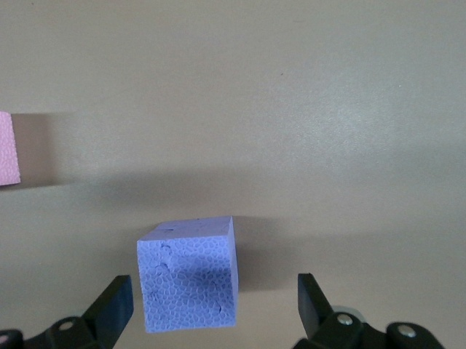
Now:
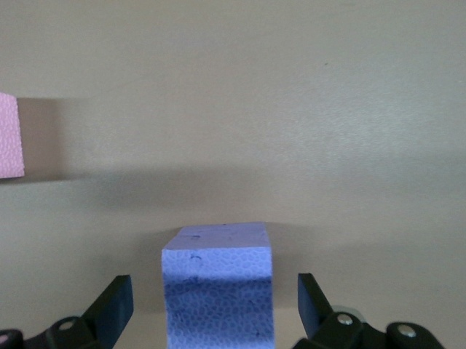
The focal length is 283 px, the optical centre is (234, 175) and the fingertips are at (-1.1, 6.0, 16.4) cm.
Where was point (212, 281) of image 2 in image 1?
[180, 266]
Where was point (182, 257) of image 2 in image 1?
[154, 246]
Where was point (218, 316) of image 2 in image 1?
[186, 295]
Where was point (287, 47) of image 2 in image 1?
[247, 61]
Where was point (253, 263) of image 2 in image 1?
[214, 250]
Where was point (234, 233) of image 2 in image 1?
[203, 226]
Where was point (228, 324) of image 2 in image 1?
[194, 302]
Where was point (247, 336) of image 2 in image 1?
[211, 311]
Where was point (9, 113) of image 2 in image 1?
[4, 127]
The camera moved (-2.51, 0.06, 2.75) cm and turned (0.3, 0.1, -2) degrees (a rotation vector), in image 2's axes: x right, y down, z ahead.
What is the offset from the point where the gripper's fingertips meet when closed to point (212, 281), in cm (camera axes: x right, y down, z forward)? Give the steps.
Match in image 1: (180, 266)
Lens distortion: small
Corrected for the turn = (180, 266) rotated by (-0.3, -0.1, 2) degrees = (176, 266)
Shift in x = 176 - 212 = -36 px
Pixels from centre = 176 - 234 = -58 px
Depth = (focal length × move right - pixels from centre × move ahead) / shift = (283 × (-2.51) - (-58) × 2.75) / (-36) = (-710.33 - (-159.5)) / (-36) = -550.83 / (-36) = 15.3 cm
Right of the camera = (x - centre x) × depth / focal length = (212 - 234) × 15.3 / 283 = -1.2 cm
Down from the camera = (y - centre y) × depth / focal length = (281 - 175) × 15.3 / 283 = 5.7 cm
Offset = (right, down, depth) - fingertips = (-1.2, 5.7, 15.3) - (-1.1, 6.0, 16.4) = (-0.1, -0.3, -1.1) cm
If I closed now, would that point be between the fingertips? yes
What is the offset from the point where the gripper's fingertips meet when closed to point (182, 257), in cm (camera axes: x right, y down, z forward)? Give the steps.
Match in image 1: (154, 246)
Lens distortion: small
Corrected for the turn = (154, 246) rotated by (-0.3, -0.1, 2) degrees = (151, 245)
Shift in x = 151 - 182 = -31 px
Pixels from centre = 151 - 234 = -83 px
Depth = (focal length × move right - pixels from centre × move ahead) / shift = (283 × (-2.51) - (-83) × 2.75) / (-31) = (-710.33 - (-228.25)) / (-31) = -482.08 / (-31) = 15.6 cm
Right of the camera = (x - centre x) × depth / focal length = (182 - 234) × 15.6 / 283 = -2.9 cm
Down from the camera = (y - centre y) × depth / focal length = (257 - 175) × 15.6 / 283 = 4.5 cm
Offset = (right, down, depth) - fingertips = (-2.9, 4.5, 15.6) - (-1.1, 6.0, 16.4) = (-1.8, -1.5, -0.8) cm
If I closed now, would that point be between the fingertips? maybe
